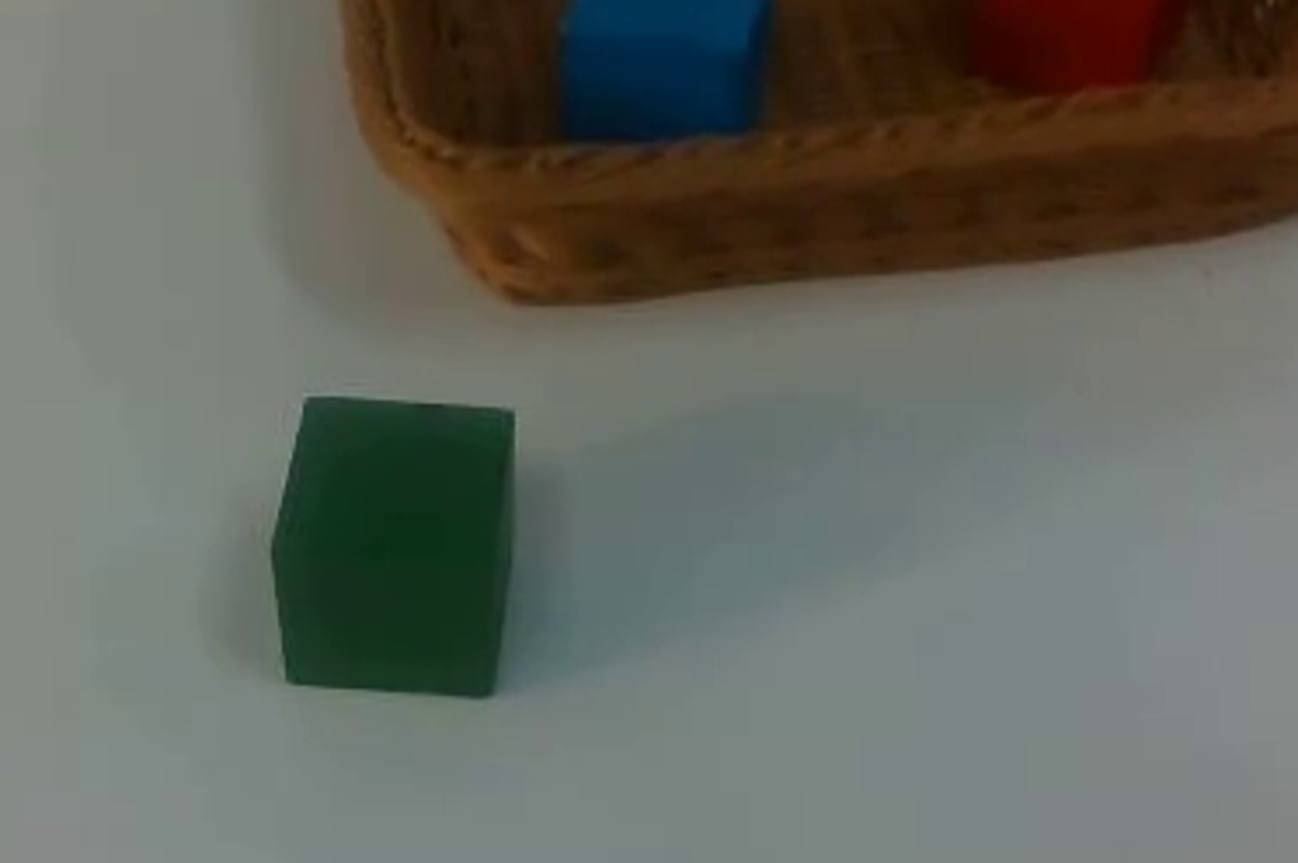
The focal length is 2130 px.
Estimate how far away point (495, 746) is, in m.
0.492
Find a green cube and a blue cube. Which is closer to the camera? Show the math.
Green cube: at (394, 527), depth ≈ 47.0 cm
Blue cube: at (666, 29), depth ≈ 56.2 cm
Compare the depths: 47.0 < 56.2
Answer: green cube
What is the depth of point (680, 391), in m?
0.565
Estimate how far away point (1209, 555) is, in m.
0.522
